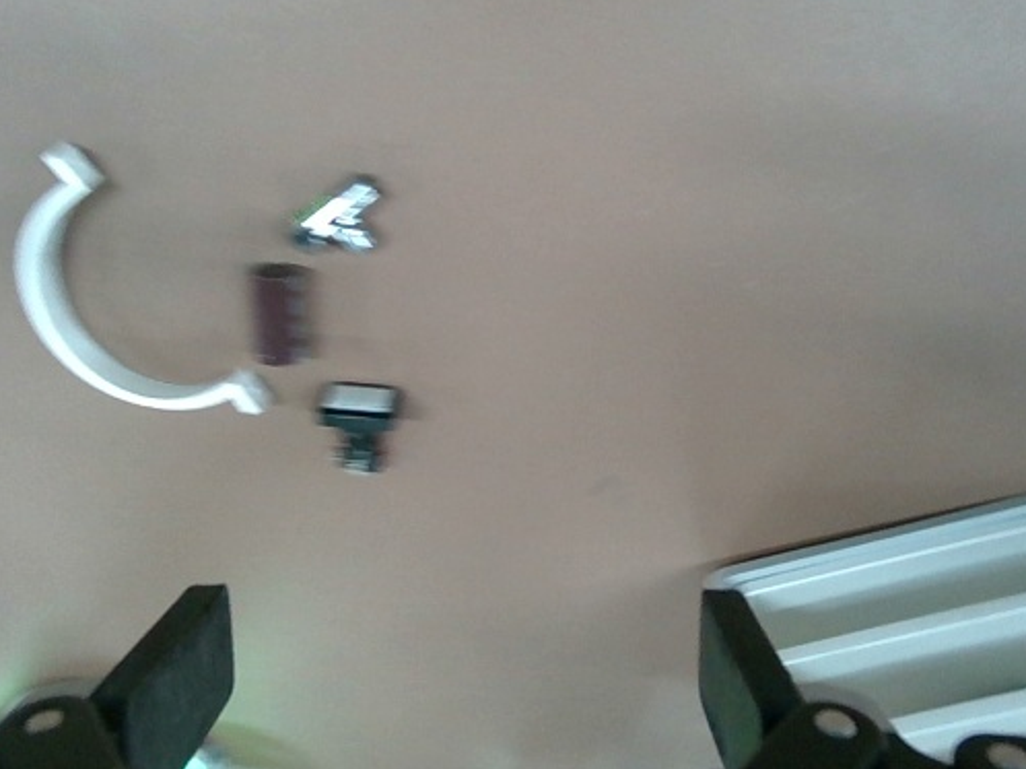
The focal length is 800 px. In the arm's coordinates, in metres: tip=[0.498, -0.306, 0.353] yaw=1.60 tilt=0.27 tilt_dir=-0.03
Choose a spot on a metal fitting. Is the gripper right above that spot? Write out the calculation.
Metal fitting: pixel (340, 213)
Where the gripper would land: (506, 231)
Error right in the image ≈ -0.100 m
Error up in the image ≈ 0.017 m
Image right, in the arm's axes = (cos(yaw), sin(yaw)) = (cos(1.60), sin(1.60)) = (-0.029, 1.000)
Image up, in the arm's axes = (-sin(yaw), cos(yaw)) = (-1.000, -0.029)
Move = error right × image right + error up × image up = -0.100 × (-0.029, 1.000) + 0.017 × (-1.000, -0.029) = (-0.014, -0.100) m
Goal = tip + move = (0.498, -0.306) + (-0.014, -0.100) = (0.484, -0.406) m
Distance to move = √((-0.014)² + (-0.100)²) = 0.101 m
Lined up (within 0.02 m)? 0.101 ≥ 0.02, so no
